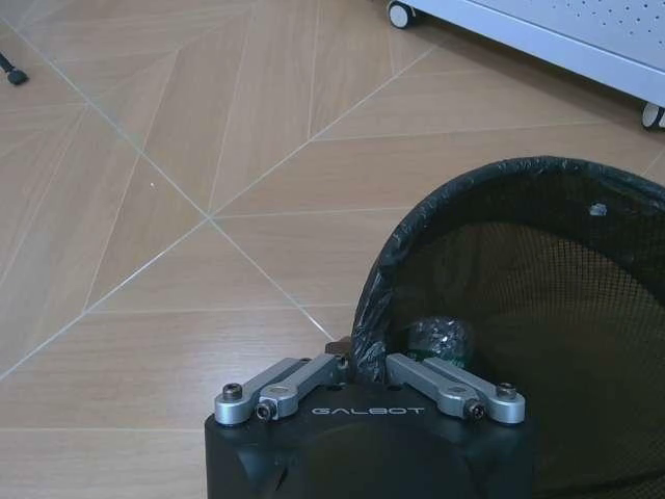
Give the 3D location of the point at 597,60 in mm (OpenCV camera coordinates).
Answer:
(350, -256, 540)

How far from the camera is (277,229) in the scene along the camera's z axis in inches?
23.31

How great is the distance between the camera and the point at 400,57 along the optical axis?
761 millimetres

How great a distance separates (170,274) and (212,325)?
10.7cm

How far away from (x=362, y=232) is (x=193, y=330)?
0.26 metres

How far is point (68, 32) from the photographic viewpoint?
0.95m

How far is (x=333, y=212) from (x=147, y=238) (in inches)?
11.10

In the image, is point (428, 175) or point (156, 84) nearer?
point (428, 175)

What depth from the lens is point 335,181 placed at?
62.4cm

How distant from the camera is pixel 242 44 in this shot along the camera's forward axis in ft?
2.76

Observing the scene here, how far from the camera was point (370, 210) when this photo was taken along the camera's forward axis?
58.8 cm

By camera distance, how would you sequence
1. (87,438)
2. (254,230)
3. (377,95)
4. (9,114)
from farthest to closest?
(9,114)
(377,95)
(254,230)
(87,438)

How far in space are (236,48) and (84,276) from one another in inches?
21.40

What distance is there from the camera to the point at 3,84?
88.1cm

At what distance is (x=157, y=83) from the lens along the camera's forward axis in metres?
0.81

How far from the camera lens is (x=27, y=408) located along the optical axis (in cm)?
49.7

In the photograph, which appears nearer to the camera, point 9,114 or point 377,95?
point 377,95

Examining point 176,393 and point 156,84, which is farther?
point 156,84

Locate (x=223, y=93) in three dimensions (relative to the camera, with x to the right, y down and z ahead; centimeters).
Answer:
(-20.9, -30.2, 76.8)

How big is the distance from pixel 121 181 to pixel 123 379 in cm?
34.5

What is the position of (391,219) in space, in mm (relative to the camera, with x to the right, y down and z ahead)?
(79, -47, 574)

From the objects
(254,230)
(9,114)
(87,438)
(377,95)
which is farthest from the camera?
(9,114)

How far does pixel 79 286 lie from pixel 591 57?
2.542ft
